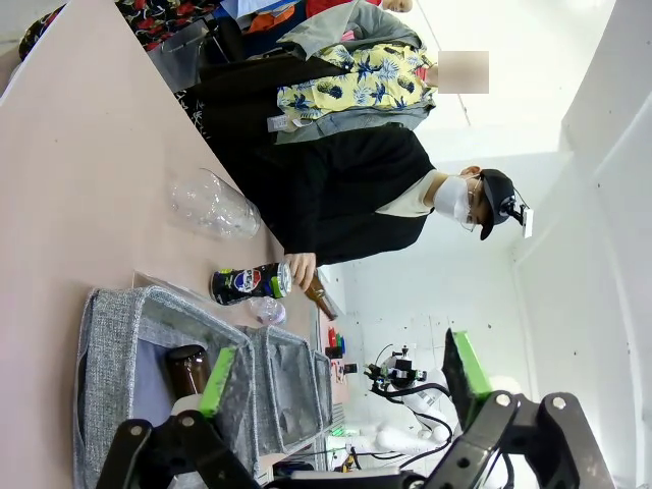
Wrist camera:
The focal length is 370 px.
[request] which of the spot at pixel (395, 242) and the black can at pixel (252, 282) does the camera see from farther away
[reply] spot at pixel (395, 242)
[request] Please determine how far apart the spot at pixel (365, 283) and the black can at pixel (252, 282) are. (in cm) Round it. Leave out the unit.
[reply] 353
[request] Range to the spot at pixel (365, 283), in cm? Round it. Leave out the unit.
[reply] 406
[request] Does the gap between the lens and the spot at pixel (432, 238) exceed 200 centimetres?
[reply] Yes
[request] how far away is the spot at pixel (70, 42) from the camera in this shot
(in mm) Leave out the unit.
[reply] 278
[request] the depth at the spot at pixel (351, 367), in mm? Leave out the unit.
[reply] 3037
